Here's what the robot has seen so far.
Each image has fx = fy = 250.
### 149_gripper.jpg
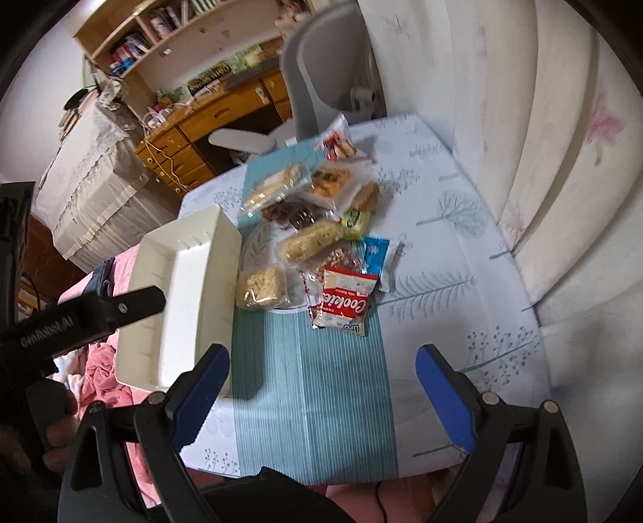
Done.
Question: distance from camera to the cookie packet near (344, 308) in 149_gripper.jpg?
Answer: roughly 34.1 cm

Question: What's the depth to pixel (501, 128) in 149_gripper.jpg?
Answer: roughly 19.7 cm

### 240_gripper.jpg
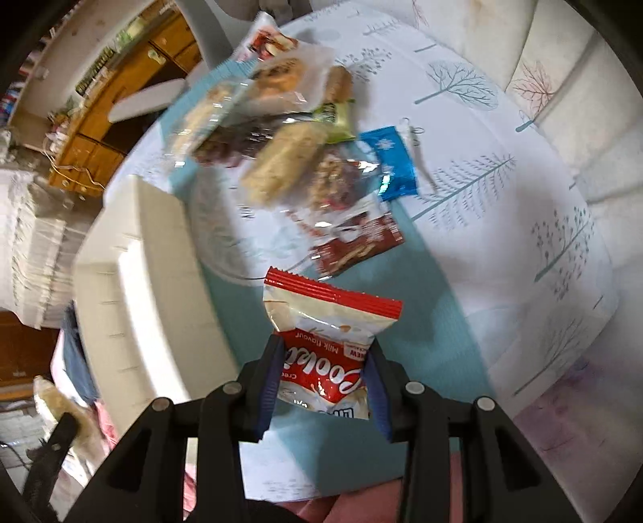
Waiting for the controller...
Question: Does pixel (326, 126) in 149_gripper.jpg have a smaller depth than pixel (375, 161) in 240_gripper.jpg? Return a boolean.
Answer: false

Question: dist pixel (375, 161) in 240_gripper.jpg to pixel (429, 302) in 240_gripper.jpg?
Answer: roughly 14.6 cm

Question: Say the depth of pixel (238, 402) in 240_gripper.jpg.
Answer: roughly 7.2 cm

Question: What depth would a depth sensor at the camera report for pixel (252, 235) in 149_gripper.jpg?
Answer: roughly 45.5 cm

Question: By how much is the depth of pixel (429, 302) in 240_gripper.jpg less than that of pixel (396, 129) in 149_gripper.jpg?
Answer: 26.4 cm

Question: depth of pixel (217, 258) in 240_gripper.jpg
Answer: roughly 26.7 cm

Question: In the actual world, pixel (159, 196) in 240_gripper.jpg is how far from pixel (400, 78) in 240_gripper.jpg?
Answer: roughly 32.8 cm

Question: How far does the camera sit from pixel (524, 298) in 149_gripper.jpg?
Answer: roughly 26.9 cm

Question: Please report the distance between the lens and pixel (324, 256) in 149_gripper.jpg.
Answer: roughly 38.7 cm

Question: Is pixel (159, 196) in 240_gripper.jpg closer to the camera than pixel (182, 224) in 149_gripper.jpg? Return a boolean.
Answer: true

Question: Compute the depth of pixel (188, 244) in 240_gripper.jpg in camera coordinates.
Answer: roughly 25.2 cm

